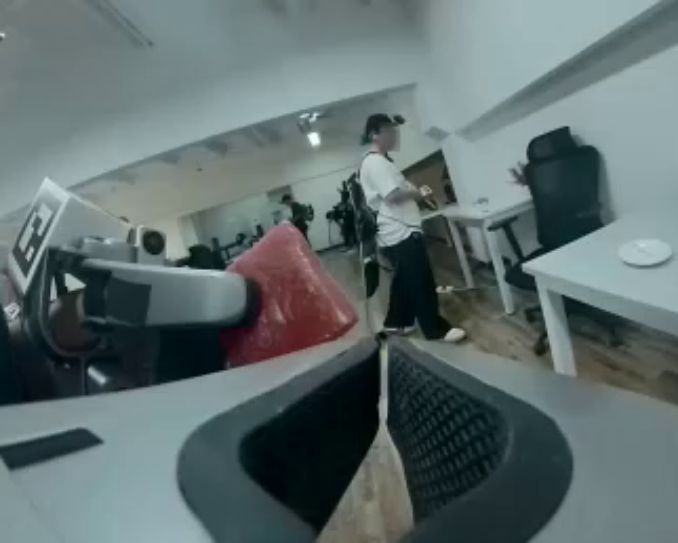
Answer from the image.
What's the camera-distance offset of the spot at 420,72 beyond the spot at 613,262? 1.94 m
Along the viewing direction, how far away is the spot at 676,247? 0.49 m
I want to know how far the spot at 270,19 is from the camera. 2.42 m
Give me the range from the camera to the spot at 468,291. 2.63 m
Please tell me the depth of the spot at 316,135 as seen from the camera. 4.85 m
Is the spot at 399,30 less than 5 m from the camera? yes
how far is it the spot at 613,262 to the spot at 420,72 2.70 m
Roughly how far is the spot at 316,135 from the spot at 399,30 in the actual scene? 2.58 m
